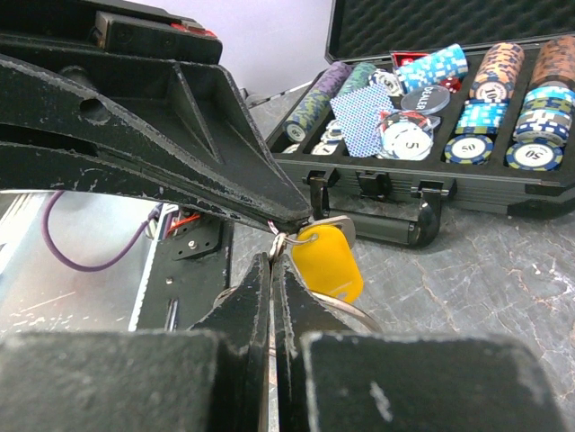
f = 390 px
Please identify which of point (22, 215) and the yellow tag at (327, 261) is nearest the camera. -> yellow tag at (327, 261)
Need the closer of point (346, 274) and point (18, 101) to the camera. -> point (18, 101)
Please estimate how far the yellow tag at (327, 261) lies from point (544, 22). [inches] -> 17.4
